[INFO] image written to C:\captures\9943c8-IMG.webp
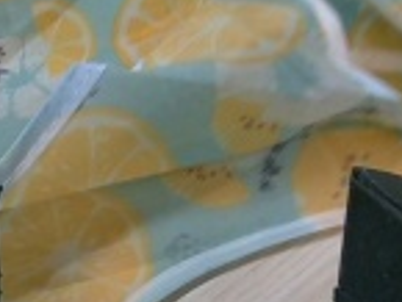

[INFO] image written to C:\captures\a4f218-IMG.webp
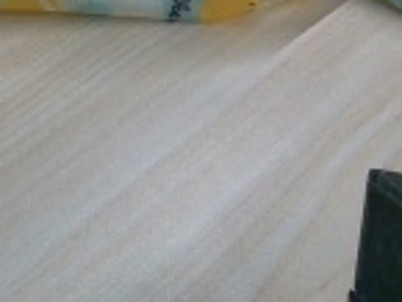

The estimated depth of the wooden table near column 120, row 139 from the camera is 16 centimeters.
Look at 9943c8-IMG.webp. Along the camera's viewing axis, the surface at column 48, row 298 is 18 centimeters out.
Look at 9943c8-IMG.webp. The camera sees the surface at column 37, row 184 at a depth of 18 centimeters.
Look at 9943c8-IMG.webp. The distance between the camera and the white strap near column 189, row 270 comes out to 18 centimeters.
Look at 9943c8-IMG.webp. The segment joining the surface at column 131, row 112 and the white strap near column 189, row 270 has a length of 5 centimeters.
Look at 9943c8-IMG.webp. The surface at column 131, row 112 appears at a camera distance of 19 centimeters.
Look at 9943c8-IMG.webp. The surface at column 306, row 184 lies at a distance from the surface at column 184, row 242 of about 4 centimeters.
